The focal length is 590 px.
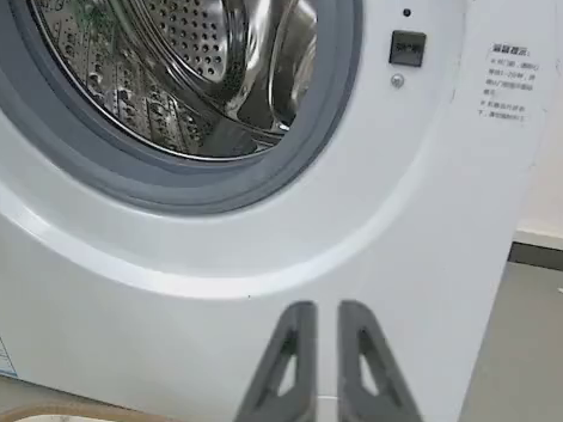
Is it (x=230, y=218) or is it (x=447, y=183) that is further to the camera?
(x=230, y=218)

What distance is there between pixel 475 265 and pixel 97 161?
34.7 centimetres

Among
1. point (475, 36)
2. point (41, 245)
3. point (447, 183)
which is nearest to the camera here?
point (475, 36)

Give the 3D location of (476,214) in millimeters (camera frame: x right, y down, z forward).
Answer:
(144, 3, 429)

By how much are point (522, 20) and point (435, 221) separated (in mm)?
150

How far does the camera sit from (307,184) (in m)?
0.49

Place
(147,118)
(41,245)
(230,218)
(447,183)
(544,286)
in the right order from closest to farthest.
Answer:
(447,183) < (230,218) < (41,245) < (147,118) < (544,286)

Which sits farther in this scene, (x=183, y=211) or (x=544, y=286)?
(x=544, y=286)

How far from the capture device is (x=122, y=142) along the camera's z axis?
1.961 feet

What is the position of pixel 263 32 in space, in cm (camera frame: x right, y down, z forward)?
(-2.3, -24.0, 83.6)

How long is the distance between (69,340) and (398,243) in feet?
1.34

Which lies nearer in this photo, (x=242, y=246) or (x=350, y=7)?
(x=350, y=7)

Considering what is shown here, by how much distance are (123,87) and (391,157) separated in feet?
1.65

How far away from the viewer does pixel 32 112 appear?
54.5 cm

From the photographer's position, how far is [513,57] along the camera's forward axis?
1.211 feet

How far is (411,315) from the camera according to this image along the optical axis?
493mm

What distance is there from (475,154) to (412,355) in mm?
201

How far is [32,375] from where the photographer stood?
72.9 centimetres

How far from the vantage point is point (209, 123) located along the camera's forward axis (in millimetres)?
889

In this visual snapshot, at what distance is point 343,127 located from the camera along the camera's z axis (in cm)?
45.4

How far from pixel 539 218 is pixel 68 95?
74.0 cm

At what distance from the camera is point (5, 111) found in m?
0.55

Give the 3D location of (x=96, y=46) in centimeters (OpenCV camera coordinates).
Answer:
(-24.7, -21.8, 83.3)
